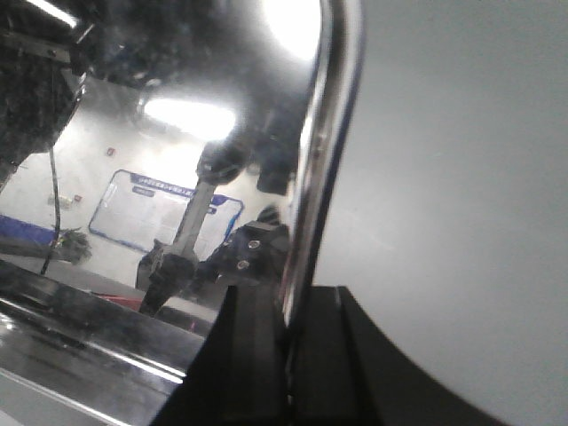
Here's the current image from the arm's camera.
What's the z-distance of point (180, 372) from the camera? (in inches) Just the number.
8.7
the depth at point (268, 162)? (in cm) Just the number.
19.2
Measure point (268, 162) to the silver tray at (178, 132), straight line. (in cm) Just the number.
4.4
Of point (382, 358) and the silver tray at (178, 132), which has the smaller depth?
point (382, 358)
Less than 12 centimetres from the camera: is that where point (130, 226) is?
no
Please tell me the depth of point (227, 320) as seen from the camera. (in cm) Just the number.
9.9
